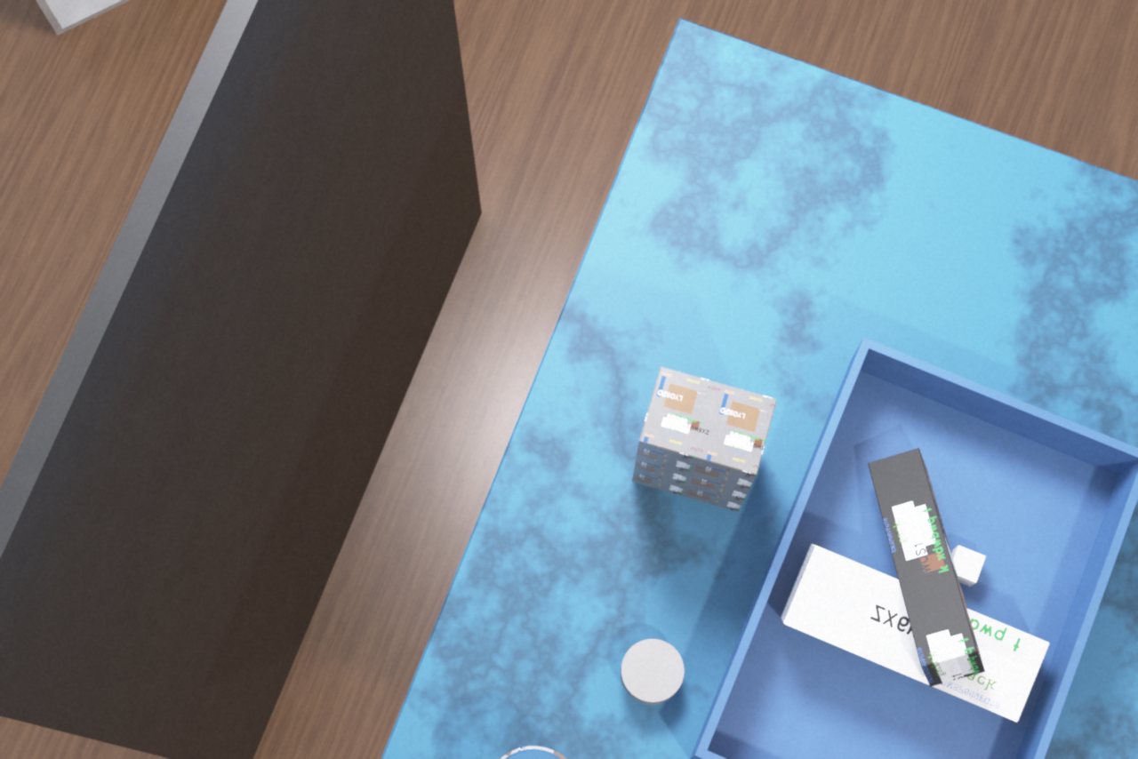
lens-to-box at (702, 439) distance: 1.52 metres
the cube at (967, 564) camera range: 1.64 metres
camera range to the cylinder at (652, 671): 1.62 metres
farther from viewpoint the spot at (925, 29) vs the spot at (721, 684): The spot at (925, 29)
